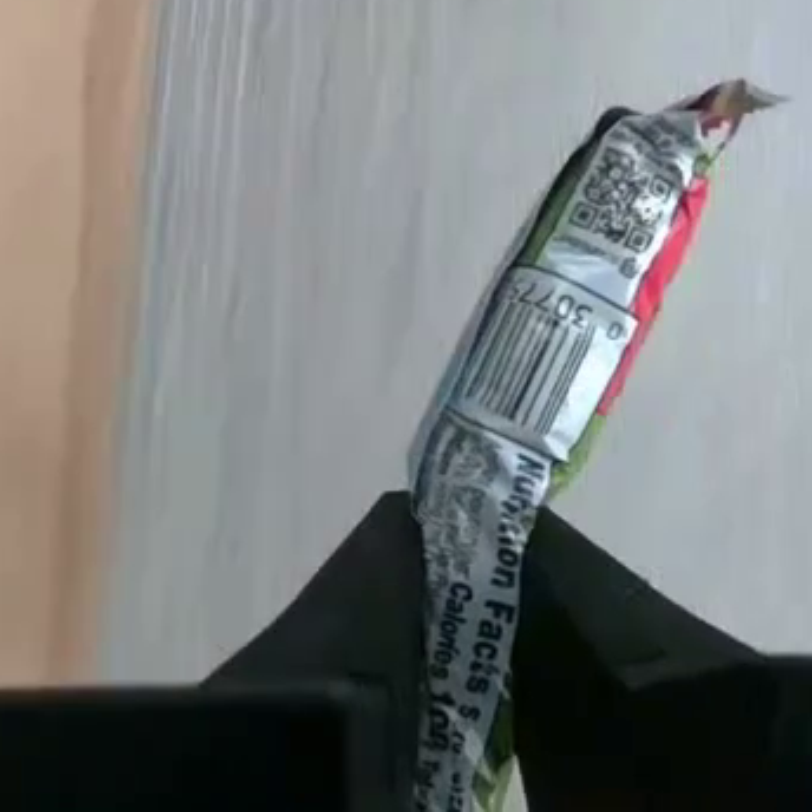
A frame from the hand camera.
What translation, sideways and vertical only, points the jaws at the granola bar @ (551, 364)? 0.9 cm to the right / 2.9 cm up
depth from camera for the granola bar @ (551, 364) roughly 8.4 cm
